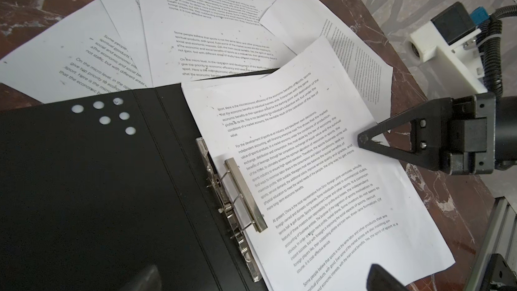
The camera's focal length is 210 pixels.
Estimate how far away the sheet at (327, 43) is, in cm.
41.6
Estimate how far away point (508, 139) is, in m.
0.19
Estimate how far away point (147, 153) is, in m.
0.19
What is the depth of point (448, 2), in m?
0.50
